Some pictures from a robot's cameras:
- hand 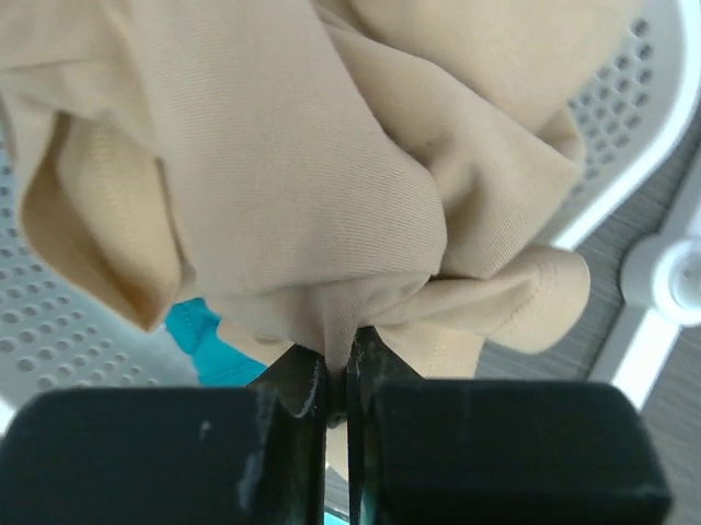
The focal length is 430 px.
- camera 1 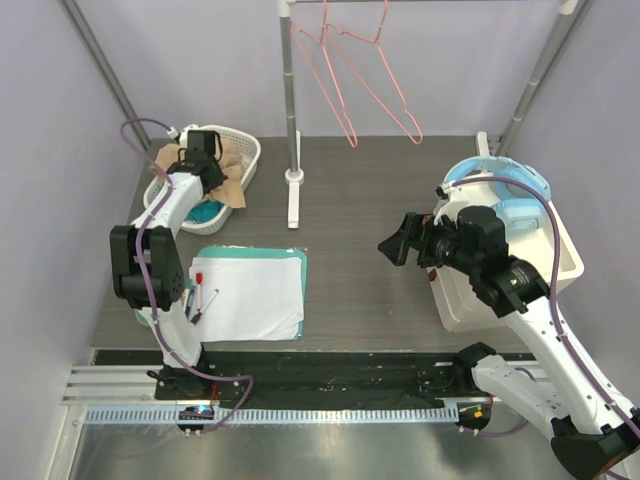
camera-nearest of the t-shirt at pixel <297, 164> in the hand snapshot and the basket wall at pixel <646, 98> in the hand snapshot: The t-shirt
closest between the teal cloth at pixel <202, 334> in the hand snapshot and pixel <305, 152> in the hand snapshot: Pixel <305, 152> in the hand snapshot
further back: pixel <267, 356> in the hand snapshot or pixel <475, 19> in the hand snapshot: Pixel <267, 356> in the hand snapshot
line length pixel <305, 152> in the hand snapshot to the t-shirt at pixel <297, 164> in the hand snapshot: 0.3 cm
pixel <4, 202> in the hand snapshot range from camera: 21.7 cm
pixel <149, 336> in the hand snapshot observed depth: 25.5 cm
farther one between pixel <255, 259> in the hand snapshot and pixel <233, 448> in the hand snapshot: Pixel <255, 259> in the hand snapshot
